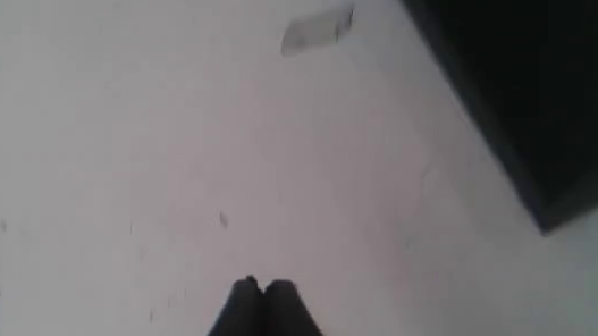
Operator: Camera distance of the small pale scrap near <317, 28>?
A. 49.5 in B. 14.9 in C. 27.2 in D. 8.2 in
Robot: B
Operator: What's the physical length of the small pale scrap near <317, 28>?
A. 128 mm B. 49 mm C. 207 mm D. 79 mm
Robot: B
